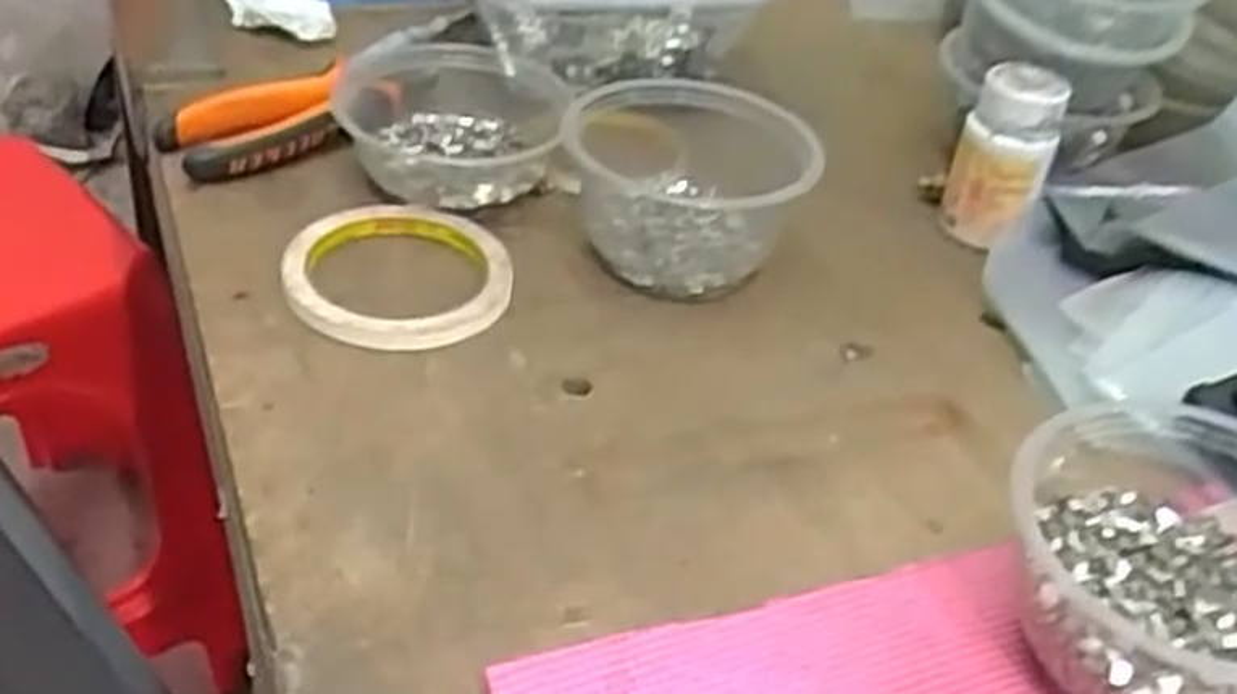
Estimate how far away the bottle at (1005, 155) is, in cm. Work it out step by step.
Edge pixels: (1034, 65), (974, 248)
True size: about 9.5 cm
Apparent size = sqrt((1034 - 974)^2 + (248 - 65)^2) = 193 px
Focal length: about 1280 px
Distance = focal length * true size / apparent size = 1280 * 9.5 / 193 = 63.0 cm
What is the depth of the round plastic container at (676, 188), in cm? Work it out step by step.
Edge pixels: (565, 150), (825, 152)
True size: about 12.2 cm
Apparent size = sqrt((825 - 565)^2 + (152 - 150)^2) = 260 px
Distance = focal length * true size / apparent size = 1280 * 12.2 / 260 = 60.1 cm
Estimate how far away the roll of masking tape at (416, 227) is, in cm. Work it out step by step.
Edge pixels: (279, 275), (514, 275)
True size: about 10.4 cm
Apparent size = 514 - 279 = 235 px
Distance = focal length * true size / apparent size = 1280 * 10.4 / 235 = 56.6 cm
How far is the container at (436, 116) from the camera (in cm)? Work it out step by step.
Edge pixels: (331, 100), (571, 100)
True size: about 12.0 cm
Apparent size = 571 - 331 = 240 px
Distance = focal length * true size / apparent size = 1280 * 12.0 / 240 = 64.0 cm
